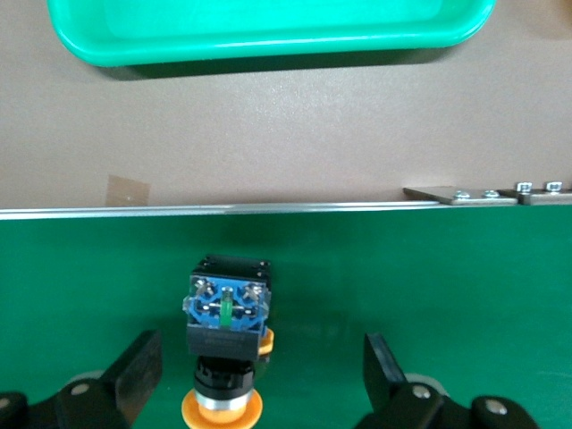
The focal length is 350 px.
**Question:** A person faces the camera. To push the yellow-capped button @ (x=228, y=343) toward the dark-green belt @ (x=447, y=296), which way should they slide it, their right or left?
**Answer:** left

**Question:** Split the photo with one vertical cut so the dark-green belt @ (x=447, y=296) and the yellow-capped button @ (x=228, y=343) land in different parts: is the dark-green belt @ (x=447, y=296) in the right or left part?
**Answer:** right

